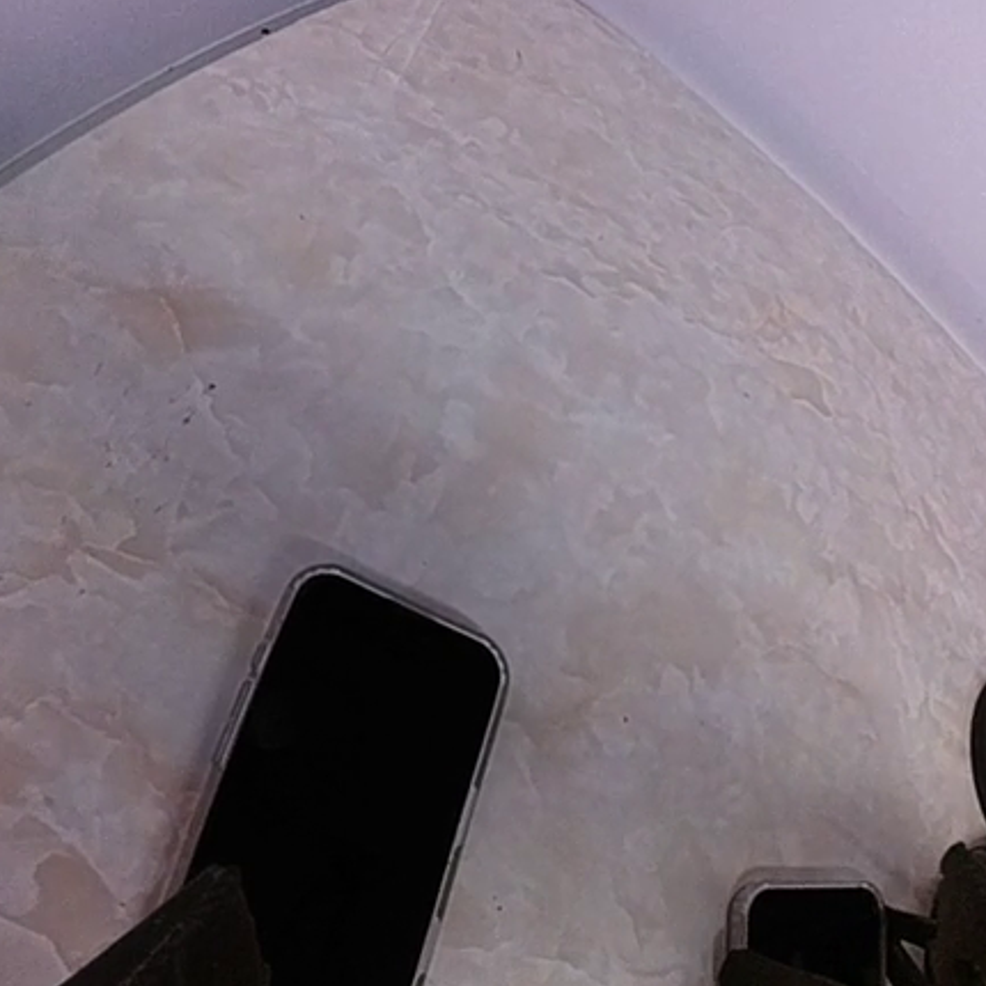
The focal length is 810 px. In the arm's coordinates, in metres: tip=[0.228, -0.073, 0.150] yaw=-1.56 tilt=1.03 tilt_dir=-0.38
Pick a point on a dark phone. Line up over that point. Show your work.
Dark phone: at (342, 801)
Spot straight below the gripper: (327, 894)
Offset right in the image ~ 0.003 m
Offset up in the image ~ 0.027 m
Image right, in the arm's axes = (cos(yaw), sin(yaw)) = (cos(-1.56), sin(-1.56)) = (0.011, -1.000)
Image up, in the arm's axes = (-sin(yaw), cos(yaw)) = (1.000, 0.011)
Move = offset right * image right + offset up * image up = 0.003 * (0.011, -1.000) + 0.027 * (1.000, 0.011) = (0.027, -0.003) m
New position = tip + move = (0.228, -0.073) + (0.027, -0.003) = (0.255, -0.076) m
Length of the move = sqrt(0.027**2 + (-0.003)**2) = 0.027 m
Already lined up (within 0.02 m)? 0.027 >= 0.02, so no
